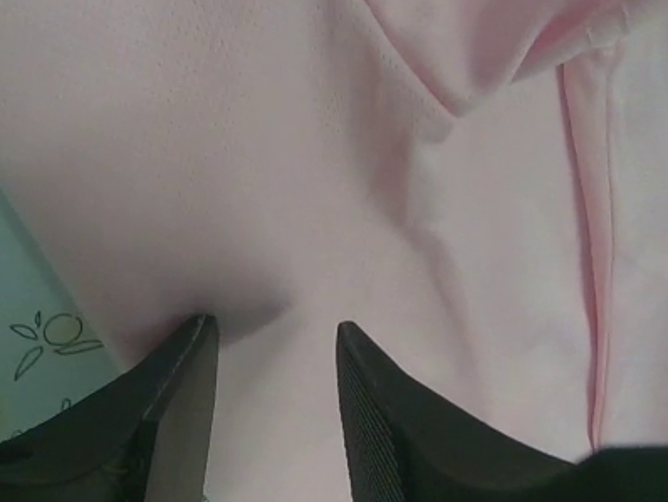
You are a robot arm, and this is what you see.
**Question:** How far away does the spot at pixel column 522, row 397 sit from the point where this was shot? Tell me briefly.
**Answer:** From the lens, the spot at pixel column 522, row 397 is about 0.245 metres away.

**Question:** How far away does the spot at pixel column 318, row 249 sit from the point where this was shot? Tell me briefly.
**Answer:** From the lens, the spot at pixel column 318, row 249 is about 0.162 metres away.

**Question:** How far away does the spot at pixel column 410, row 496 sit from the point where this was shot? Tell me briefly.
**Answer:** From the lens, the spot at pixel column 410, row 496 is about 0.069 metres away.

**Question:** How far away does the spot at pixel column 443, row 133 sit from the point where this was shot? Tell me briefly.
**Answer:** From the lens, the spot at pixel column 443, row 133 is about 0.169 metres away.

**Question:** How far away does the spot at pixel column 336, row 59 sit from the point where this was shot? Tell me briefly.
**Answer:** From the lens, the spot at pixel column 336, row 59 is about 0.144 metres away.

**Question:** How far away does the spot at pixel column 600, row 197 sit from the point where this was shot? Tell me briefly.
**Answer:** From the lens, the spot at pixel column 600, row 197 is about 0.223 metres away.

